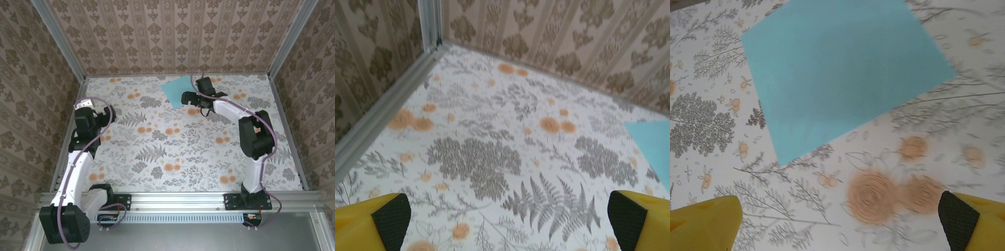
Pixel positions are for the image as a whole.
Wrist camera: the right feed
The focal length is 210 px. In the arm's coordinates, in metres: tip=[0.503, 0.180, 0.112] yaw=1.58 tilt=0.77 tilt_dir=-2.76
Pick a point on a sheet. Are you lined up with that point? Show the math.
Sheet: at (843, 68)
Where the gripper would land, going straight down: (876, 191)
Error right in the picture ≈ -0.026 m
Error up in the picture ≈ 0.122 m
Picture right, in the arm's axes = (cos(yaw), sin(yaw)) = (cos(1.58), sin(1.58)) = (-0.009, 1.000)
Picture up, in the arm's axes = (-sin(yaw), cos(yaw)) = (-1.000, -0.009)
Move = error right × picture right + error up × picture up = -0.026 × (-0.009, 1.000) + 0.122 × (-1.000, -0.009) = (-0.122, -0.027) m
New position = tip + move = (0.503, 0.180) + (-0.122, -0.027) = (0.381, 0.153) m
Length of the move = √((-0.122)² + (-0.027)²) = 0.125 m
Lined up (within 0.02 m)? 0.125 ≥ 0.02, so no
